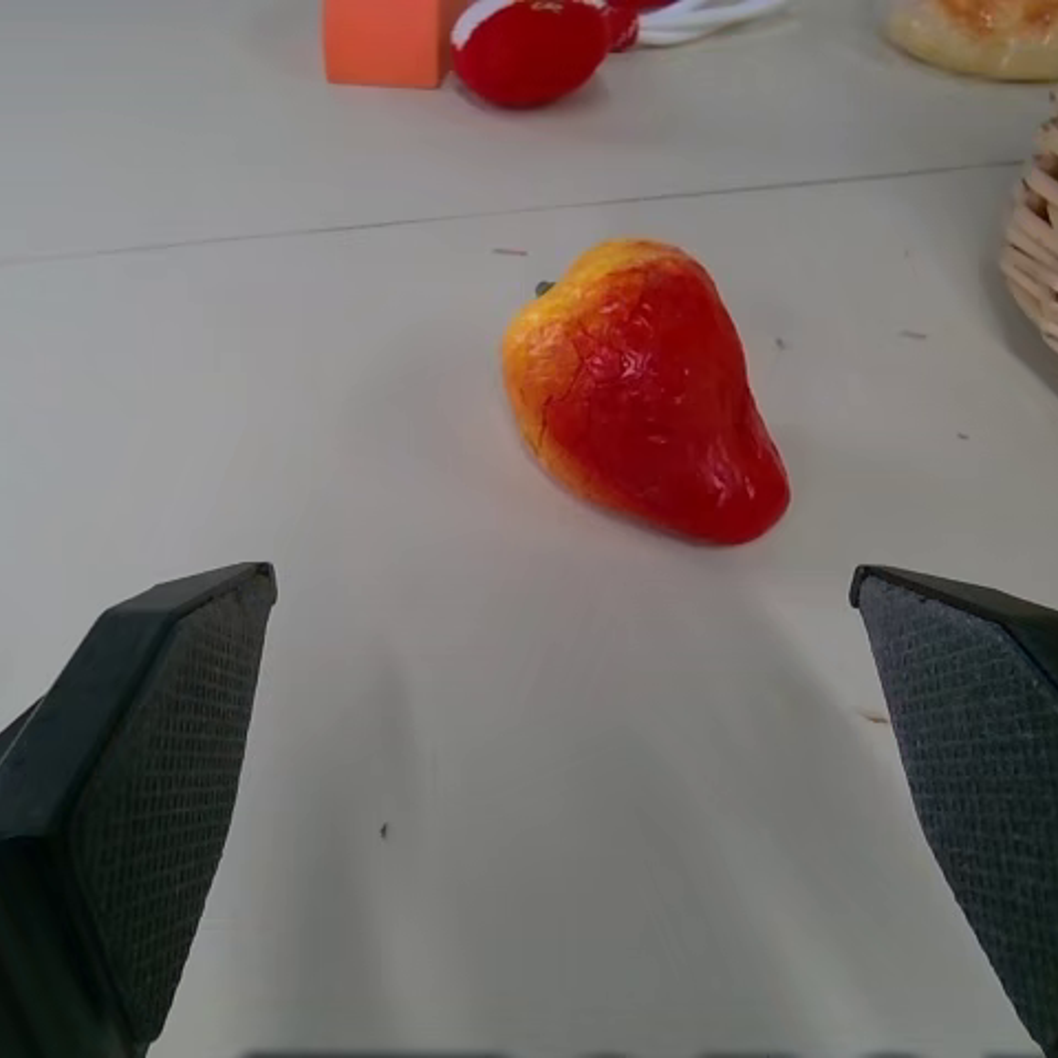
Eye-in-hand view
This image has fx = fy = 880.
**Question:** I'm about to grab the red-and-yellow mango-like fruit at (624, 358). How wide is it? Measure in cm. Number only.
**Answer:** 5.0

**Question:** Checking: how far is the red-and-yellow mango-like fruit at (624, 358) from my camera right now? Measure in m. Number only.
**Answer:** 0.179

